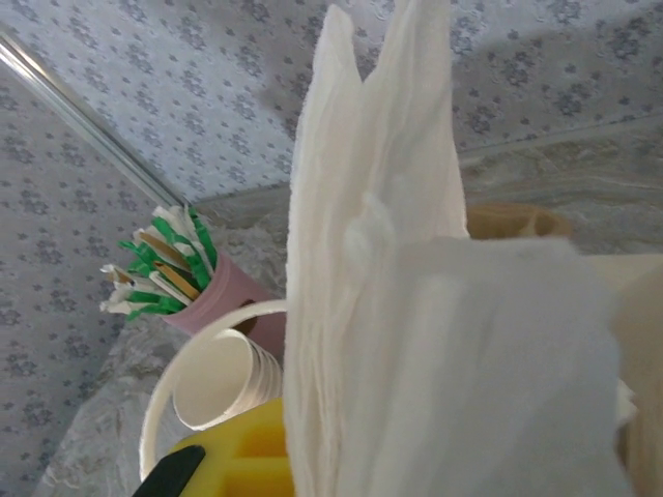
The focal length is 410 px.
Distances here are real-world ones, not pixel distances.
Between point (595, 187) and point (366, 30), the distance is 13.5 inches.
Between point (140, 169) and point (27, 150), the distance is 7.8 inches.
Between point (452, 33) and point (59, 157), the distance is 26.8 inches.
